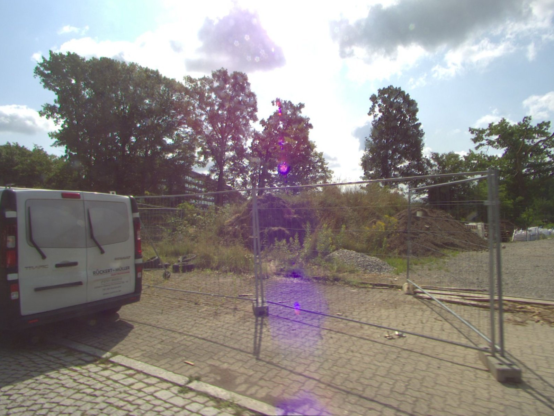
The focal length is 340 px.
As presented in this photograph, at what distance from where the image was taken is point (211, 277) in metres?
8.88

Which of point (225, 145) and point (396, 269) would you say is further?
point (225, 145)

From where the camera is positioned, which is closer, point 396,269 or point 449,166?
point 396,269

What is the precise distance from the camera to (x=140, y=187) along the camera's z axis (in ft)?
219

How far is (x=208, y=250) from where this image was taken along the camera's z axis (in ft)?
34.1

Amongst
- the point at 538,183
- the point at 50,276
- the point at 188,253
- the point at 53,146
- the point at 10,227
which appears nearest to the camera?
the point at 10,227

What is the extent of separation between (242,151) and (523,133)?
46.1 m

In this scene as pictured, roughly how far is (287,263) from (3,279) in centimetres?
631

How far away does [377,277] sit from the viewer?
7991 mm

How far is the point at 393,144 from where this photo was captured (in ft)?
167

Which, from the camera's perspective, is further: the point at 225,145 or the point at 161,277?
the point at 225,145

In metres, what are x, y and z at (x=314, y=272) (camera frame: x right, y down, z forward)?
(0.96, 1.56, 8.54)

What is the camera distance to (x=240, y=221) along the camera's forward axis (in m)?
13.2

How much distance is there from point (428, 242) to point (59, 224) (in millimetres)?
14171

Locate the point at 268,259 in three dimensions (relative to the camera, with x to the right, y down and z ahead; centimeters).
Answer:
(-27, 151, 1041)

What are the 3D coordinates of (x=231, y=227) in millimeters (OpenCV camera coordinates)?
(-1799, 751, 13608)

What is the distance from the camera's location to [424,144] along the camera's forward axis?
1983 inches

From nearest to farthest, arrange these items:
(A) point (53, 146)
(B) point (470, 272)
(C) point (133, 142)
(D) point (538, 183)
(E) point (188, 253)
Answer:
(B) point (470, 272) < (E) point (188, 253) < (D) point (538, 183) < (A) point (53, 146) < (C) point (133, 142)

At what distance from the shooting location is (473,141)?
56.8 m

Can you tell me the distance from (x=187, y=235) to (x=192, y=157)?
5154 centimetres

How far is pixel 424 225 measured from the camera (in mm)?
16067

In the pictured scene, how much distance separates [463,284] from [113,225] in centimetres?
716

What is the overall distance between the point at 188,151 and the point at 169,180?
1308cm
